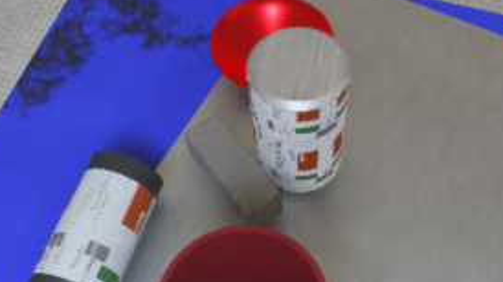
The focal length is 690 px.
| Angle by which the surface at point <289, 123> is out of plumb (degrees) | 0 |
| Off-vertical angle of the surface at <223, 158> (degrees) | 90 |
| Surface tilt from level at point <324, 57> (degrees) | 0 |
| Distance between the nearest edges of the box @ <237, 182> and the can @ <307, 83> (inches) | 0.2 |
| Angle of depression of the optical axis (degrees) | 59 |
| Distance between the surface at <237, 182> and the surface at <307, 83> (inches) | 4.1 |
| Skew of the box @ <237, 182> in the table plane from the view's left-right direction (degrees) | 55 |
